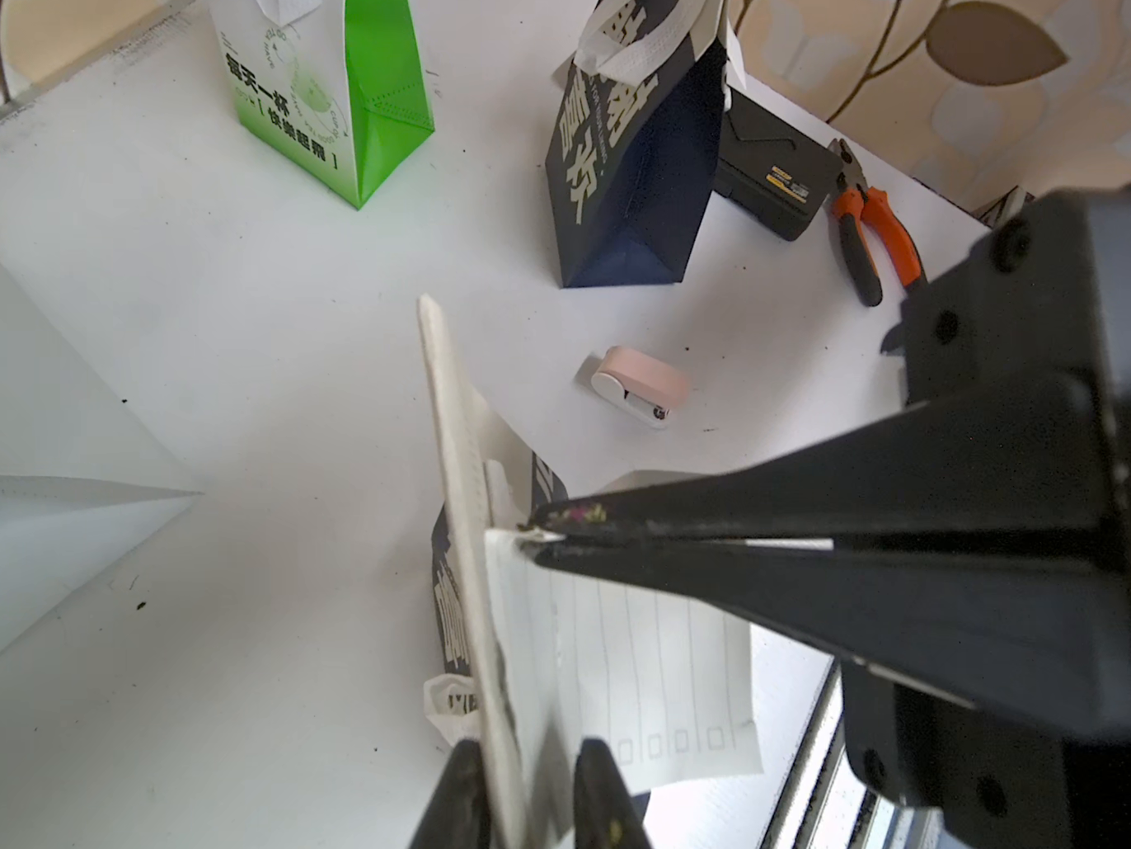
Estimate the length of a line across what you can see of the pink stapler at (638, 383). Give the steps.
True size ≈ 6.3 cm
Opposite edges: (597, 362), (680, 406)
Apparent size = √((680 − 597)² + (406 − 362)²) = 94 px
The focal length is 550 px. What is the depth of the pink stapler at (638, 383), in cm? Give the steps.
Depth = focal length × true size / apparent size = 550 × 6.3 / 94 = 36.9 cm
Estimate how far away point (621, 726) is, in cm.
13.5
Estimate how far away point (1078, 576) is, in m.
0.07
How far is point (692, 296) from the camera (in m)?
0.44
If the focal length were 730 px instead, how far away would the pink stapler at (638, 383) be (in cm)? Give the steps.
Depth = focal length × true size / apparent size = 730 × 6.3 / 94 = 48.9 cm
